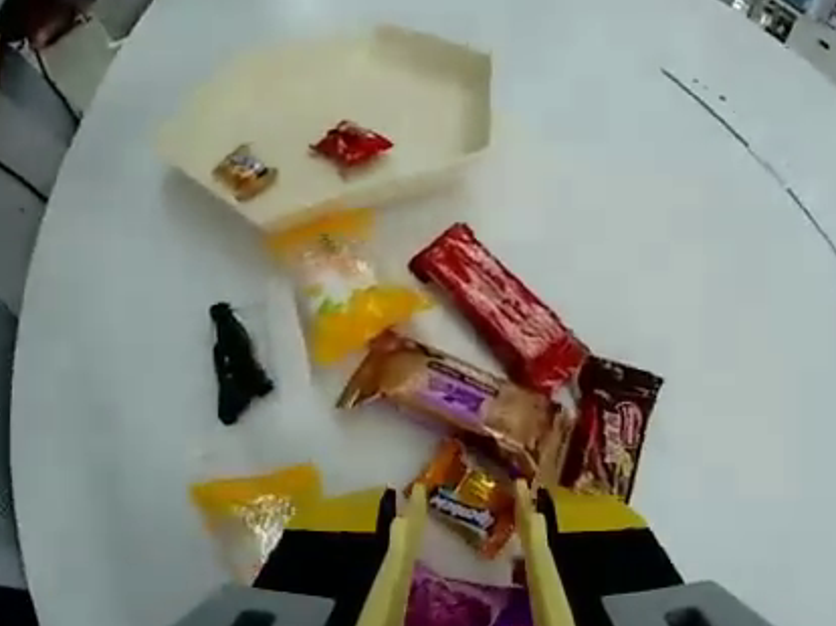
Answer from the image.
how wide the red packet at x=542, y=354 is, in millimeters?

I'd put it at 27 mm.

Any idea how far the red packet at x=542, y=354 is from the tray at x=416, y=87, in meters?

About 0.214 m apart.

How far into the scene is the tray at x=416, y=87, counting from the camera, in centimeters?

27.3 cm or so.

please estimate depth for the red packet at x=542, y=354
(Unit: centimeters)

It's roughly 16.9 cm from the lens.

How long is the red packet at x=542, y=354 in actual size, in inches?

close to 3.2 in

